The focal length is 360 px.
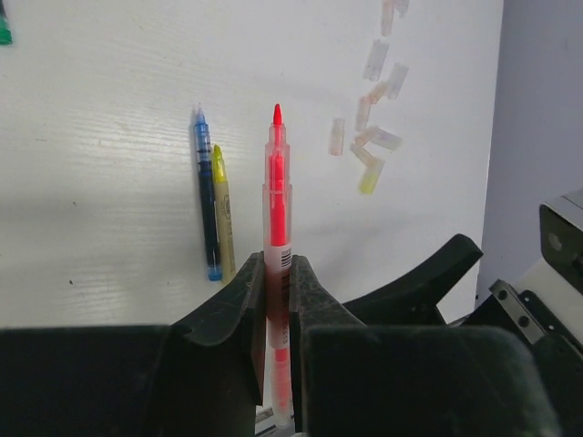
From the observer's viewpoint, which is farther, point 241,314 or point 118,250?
point 118,250

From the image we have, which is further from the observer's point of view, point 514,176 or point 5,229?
point 514,176

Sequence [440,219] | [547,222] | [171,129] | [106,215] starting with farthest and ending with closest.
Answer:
[440,219] > [171,129] > [106,215] > [547,222]

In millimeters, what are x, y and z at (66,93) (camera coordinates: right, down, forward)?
(-122, -70, 190)

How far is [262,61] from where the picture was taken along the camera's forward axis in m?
0.271

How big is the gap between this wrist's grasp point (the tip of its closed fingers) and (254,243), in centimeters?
13.6

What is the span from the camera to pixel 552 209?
16.9 centimetres

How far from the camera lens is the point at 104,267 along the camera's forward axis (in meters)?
0.211

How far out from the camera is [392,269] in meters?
0.421

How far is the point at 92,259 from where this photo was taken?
0.207 meters

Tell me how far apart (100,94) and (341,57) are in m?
0.214

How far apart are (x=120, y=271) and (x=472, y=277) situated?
0.555 m

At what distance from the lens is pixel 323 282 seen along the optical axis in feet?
1.127

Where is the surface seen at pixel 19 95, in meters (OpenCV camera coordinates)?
(-0.138, -0.064, 0.177)

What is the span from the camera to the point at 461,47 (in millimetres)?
480

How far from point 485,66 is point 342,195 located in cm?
37.6

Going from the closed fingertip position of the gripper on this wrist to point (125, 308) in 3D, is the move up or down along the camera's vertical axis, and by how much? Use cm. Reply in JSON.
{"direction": "down", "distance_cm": 3.7}

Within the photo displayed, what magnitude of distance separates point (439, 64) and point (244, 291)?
0.454 meters

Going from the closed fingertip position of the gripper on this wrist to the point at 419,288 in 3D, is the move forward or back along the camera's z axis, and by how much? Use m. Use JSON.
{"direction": "forward", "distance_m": 0.067}

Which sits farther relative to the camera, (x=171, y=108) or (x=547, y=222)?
(x=171, y=108)

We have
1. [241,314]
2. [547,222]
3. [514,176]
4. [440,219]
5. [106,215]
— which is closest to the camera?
[241,314]

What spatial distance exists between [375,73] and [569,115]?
0.407 metres

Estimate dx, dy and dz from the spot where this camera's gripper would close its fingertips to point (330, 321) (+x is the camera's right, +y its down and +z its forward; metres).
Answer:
(0.014, 0.006, -0.069)

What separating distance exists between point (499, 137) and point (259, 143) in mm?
543

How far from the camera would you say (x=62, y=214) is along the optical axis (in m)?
0.194

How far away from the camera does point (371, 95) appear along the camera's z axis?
36.1cm

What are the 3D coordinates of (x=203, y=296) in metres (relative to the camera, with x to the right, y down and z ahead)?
(-0.065, 0.053, 0.258)
